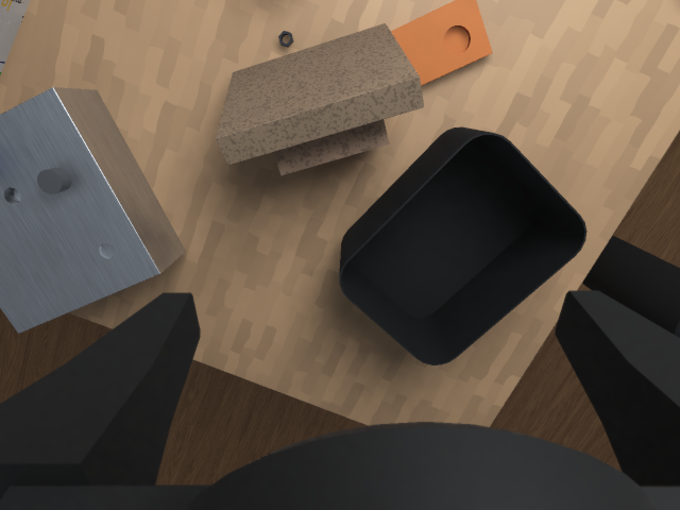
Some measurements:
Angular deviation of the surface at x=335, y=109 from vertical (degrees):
67 degrees
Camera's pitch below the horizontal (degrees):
72 degrees
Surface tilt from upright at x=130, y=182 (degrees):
0 degrees
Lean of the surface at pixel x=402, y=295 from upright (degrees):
90 degrees
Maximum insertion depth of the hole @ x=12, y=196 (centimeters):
1.3 cm
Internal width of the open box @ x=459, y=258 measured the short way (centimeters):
13.9 cm
